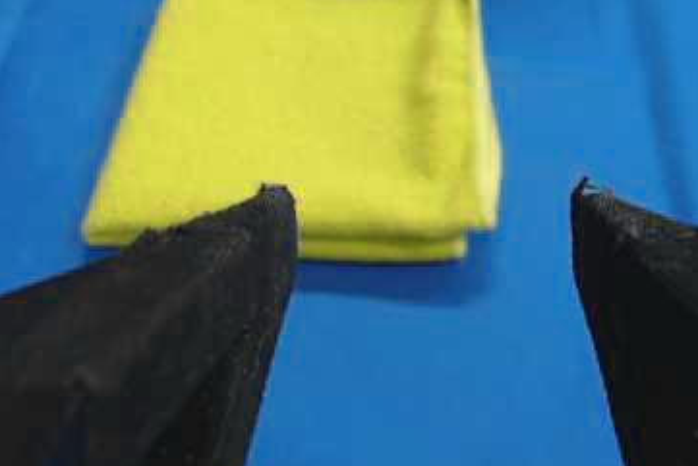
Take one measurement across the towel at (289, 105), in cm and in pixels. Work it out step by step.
Actual span: about 14.7 cm
Endpoints: (124, 105), (492, 105)
Apparent span = 492 - 124 = 368 px
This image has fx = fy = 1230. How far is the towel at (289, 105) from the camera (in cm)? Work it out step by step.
Depth = focal length * actual span / apparent span = 1230 * 14.7 / 368 = 49.1 cm
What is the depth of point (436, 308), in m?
0.443
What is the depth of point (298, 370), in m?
0.422
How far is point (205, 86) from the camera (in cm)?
49.9
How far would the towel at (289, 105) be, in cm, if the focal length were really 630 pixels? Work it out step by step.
Depth = focal length * actual span / apparent span = 630 * 14.7 / 368 = 25.2 cm
